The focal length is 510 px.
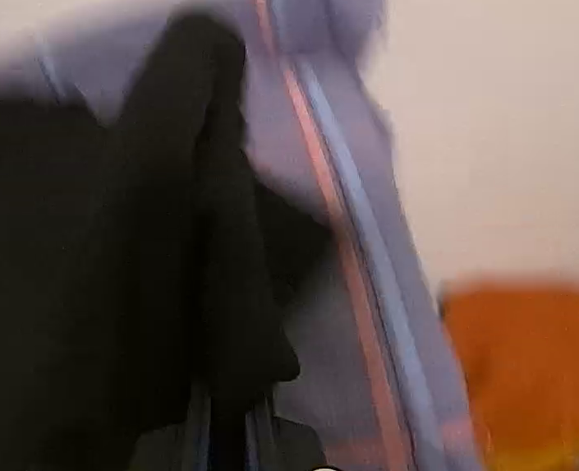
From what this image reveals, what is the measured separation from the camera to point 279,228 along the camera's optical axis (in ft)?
0.532

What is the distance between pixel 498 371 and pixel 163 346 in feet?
1.784

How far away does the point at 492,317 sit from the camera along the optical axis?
23.47 inches

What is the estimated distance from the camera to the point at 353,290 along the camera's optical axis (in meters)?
0.144

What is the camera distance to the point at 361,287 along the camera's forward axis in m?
0.145

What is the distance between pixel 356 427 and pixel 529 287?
59.0cm

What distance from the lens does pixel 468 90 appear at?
0.399 metres

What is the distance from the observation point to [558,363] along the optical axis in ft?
1.827

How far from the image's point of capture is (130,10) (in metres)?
0.315

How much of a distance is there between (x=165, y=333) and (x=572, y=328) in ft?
2.060

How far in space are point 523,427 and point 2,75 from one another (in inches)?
25.51

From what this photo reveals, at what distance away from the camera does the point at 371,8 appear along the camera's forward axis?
13.27 inches

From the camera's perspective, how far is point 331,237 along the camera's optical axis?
0.162 m

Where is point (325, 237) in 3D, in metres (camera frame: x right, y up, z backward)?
(0.012, 0.000, -0.163)

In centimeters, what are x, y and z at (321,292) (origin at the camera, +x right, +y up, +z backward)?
(0.9, -1.6, -14.6)

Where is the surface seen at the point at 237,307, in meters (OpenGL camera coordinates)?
(-0.011, -0.016, -0.111)

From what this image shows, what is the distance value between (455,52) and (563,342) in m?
0.408

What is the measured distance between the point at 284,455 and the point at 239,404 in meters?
0.018
